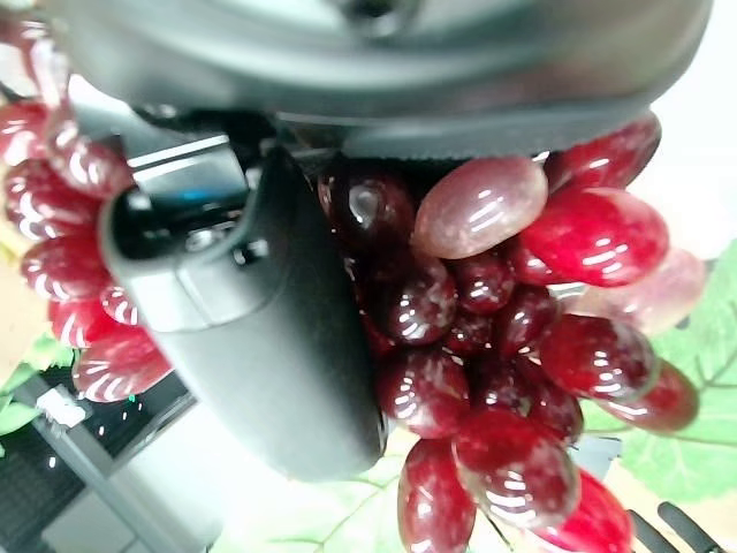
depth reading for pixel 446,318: 7.8 centimetres.
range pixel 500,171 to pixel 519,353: 5.4 centimetres.
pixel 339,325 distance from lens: 6.6 centimetres.
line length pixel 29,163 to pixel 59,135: 1.3 centimetres.
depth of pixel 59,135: 7.1 centimetres.
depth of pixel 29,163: 7.5 centimetres.
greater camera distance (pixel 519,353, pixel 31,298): Pixel 31,298.
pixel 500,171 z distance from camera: 6.8 centimetres.
